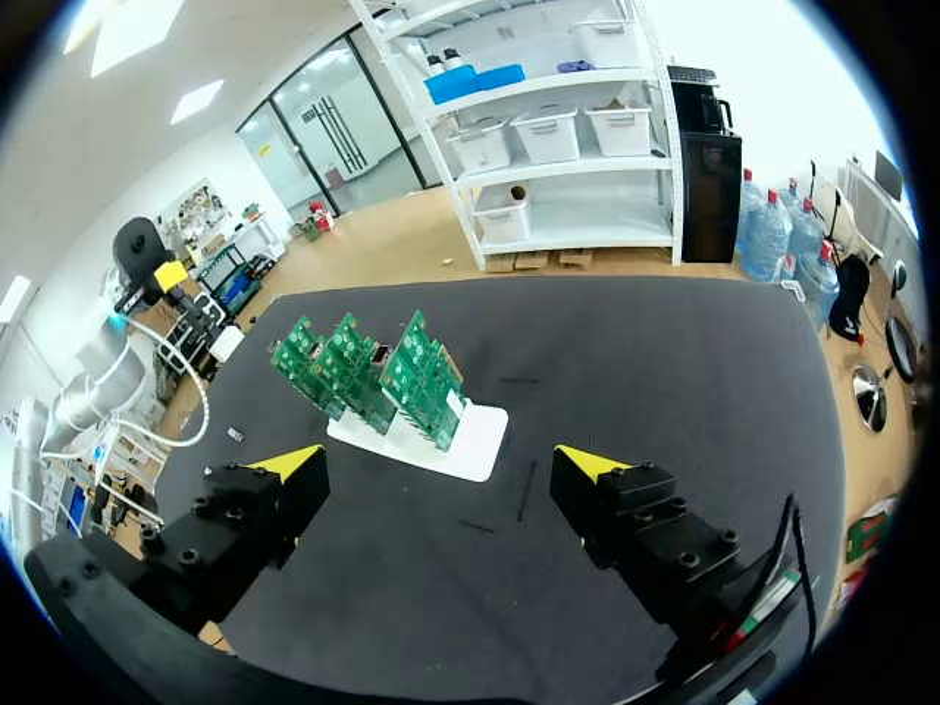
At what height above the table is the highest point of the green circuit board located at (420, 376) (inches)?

5.3

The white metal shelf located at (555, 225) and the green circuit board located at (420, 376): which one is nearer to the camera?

green circuit board

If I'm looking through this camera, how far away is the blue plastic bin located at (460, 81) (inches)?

38.7

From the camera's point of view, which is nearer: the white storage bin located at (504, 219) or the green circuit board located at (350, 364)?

green circuit board

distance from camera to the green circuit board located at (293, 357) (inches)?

11.4

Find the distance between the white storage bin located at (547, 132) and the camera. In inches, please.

42.0

